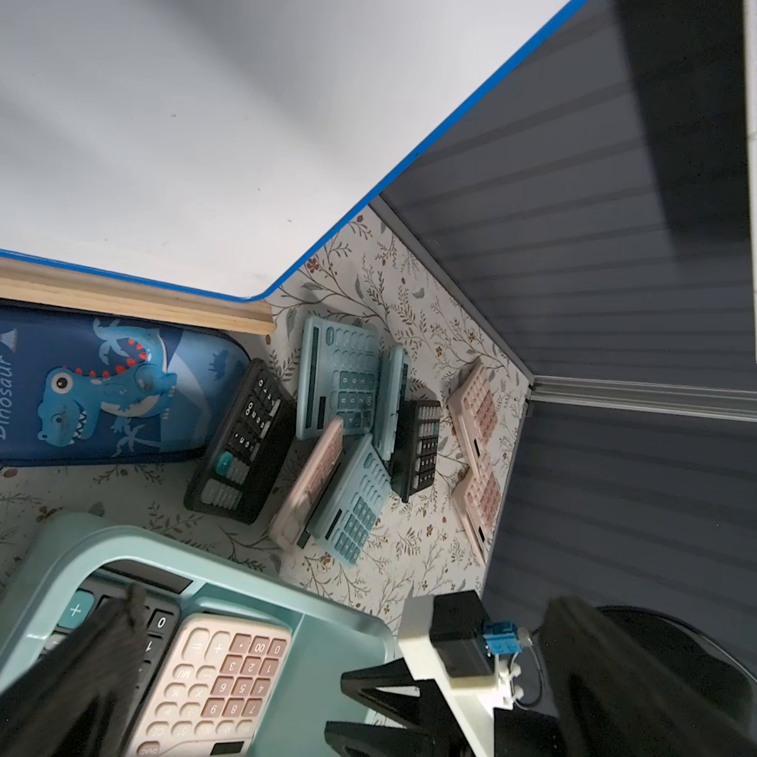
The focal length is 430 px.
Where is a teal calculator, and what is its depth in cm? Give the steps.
Pixel: (344, 516)
Edge pixels: (327, 551), (379, 458)
Size in pixels = √((379 - 327)² + (551 - 458)²) = 107 px
True size ≈ 11.5 cm
Depth = focal length × true size / size in pixels = 430 × 11.5 / 107 = 46.2 cm
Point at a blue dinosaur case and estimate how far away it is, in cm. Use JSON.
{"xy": [16, 382], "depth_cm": 27.0}
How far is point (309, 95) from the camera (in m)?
0.18
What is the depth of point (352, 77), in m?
0.18
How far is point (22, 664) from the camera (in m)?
0.19
